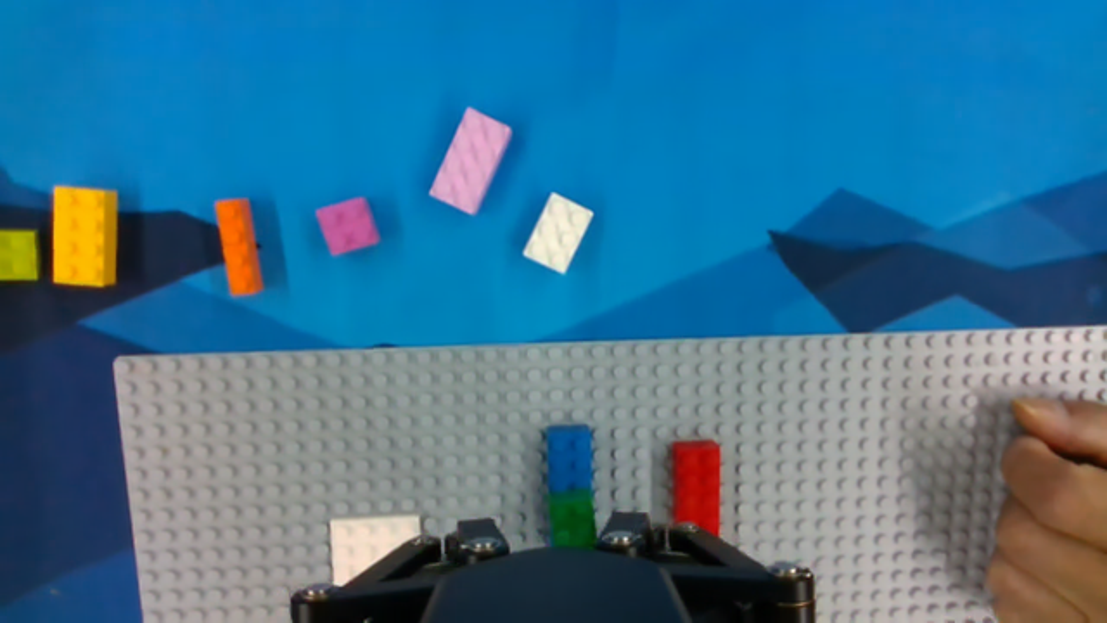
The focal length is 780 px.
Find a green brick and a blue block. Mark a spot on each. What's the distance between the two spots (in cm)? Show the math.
Green brick: pixel (571, 504), depth ~ 28.3 cm
Blue block: pixel (566, 438), depth ~ 28.4 cm
Difference in the image plane ~ 2.4 cm
Depth difference = 28.4 - 28.3 = 0.1 cm
Total distance = sqrt(difference in the image plane**2 + depth difference**2) = sqrt(2.4**2 + 0.1**2) = 2.4 cm
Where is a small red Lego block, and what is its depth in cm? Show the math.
Pixel: (697, 457)
Opposite edges: (673, 488), (720, 488)
Apparent size = 720 - 673 = 47 px
Real size ~ 1.7 cm
Distance from the camera = focal length * real size / apparent size = 780 * 1.7 / 47 = 28.2 cm
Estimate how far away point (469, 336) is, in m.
0.287
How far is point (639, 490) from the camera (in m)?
0.299
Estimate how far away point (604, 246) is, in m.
0.285
